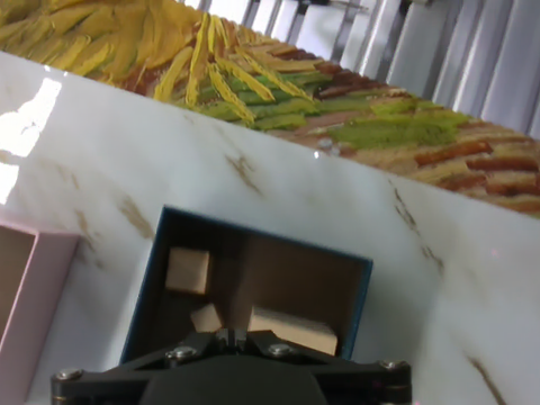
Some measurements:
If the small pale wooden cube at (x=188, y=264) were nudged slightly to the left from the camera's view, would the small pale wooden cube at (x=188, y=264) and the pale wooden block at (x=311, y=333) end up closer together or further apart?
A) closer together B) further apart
B
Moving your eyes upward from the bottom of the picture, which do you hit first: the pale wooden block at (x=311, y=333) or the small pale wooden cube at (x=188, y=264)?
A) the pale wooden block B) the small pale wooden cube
A
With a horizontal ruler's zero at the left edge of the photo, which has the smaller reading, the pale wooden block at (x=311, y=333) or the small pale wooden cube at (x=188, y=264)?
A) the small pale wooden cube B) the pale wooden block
A
